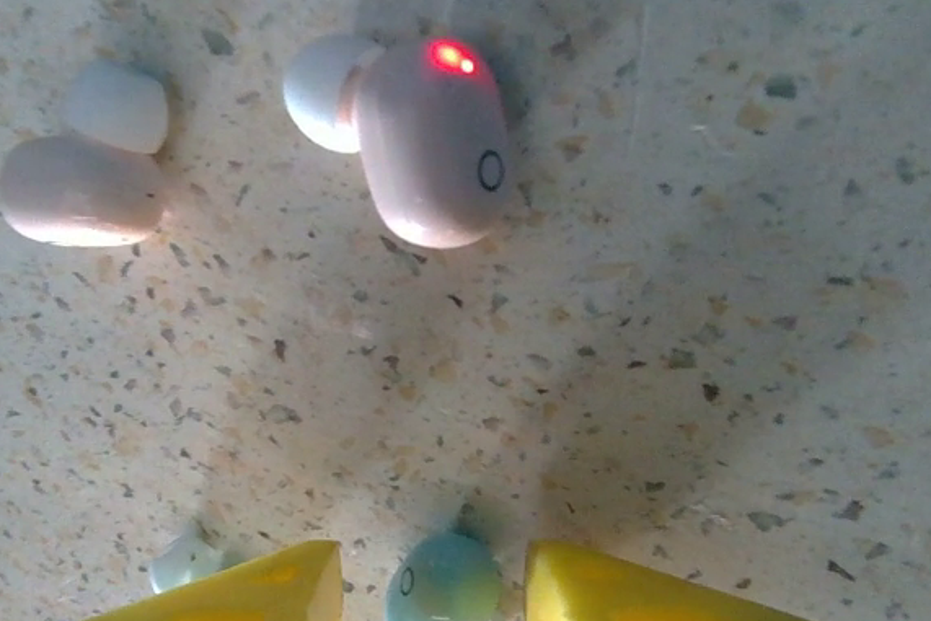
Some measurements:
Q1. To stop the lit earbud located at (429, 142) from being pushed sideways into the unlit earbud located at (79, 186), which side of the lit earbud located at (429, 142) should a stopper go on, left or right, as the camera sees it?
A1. Left.

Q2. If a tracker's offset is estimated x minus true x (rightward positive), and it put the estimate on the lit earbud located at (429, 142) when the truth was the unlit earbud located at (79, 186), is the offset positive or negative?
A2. Positive.

